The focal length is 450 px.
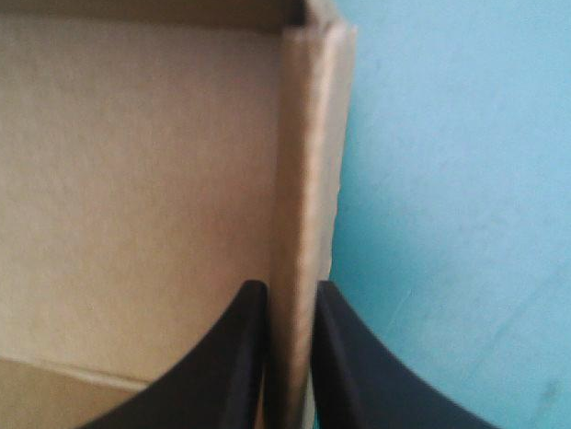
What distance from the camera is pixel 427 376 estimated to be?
0.678ft

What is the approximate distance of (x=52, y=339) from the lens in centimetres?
23.2

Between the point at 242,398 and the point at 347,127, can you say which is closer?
the point at 242,398

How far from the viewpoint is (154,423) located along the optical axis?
2.43 inches

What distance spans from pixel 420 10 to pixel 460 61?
2.8 centimetres

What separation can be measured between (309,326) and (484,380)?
0.132 meters

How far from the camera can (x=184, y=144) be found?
0.191 meters

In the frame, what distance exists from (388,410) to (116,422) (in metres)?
0.038

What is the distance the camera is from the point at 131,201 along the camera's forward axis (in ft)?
0.667

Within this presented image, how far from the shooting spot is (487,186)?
0.198m

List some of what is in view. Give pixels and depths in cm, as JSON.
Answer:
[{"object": "teal-green table", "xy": [451, 179], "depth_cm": 20.0}]

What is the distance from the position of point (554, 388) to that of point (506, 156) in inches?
3.98

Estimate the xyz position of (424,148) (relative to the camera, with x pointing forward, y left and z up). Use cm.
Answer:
(20.1, -6.2, 2.9)

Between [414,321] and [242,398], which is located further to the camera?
[414,321]

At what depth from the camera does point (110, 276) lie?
0.218 m

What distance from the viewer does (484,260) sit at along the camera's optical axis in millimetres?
200

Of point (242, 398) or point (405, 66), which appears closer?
point (242, 398)

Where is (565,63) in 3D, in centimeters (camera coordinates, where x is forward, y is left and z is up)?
(19.1, -11.9, 6.4)
